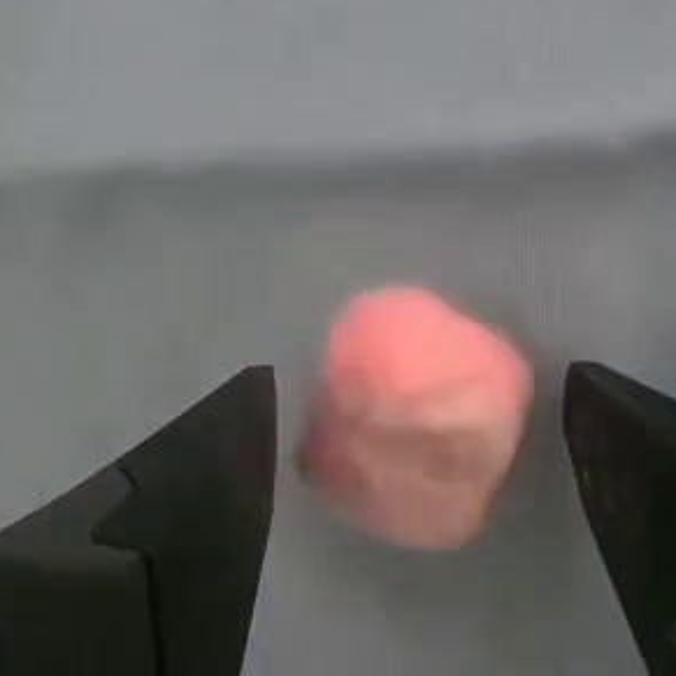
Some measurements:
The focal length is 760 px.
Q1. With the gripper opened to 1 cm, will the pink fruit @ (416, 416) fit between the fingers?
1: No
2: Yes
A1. 1

